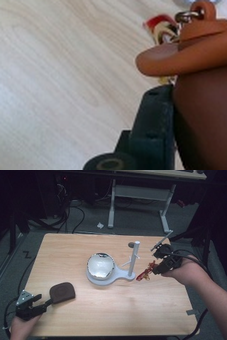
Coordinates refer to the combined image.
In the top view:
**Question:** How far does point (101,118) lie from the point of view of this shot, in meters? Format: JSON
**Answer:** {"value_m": 0.319}

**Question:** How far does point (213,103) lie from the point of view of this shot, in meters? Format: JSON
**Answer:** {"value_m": 0.087}

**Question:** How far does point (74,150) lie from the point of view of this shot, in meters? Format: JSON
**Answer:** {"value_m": 0.321}

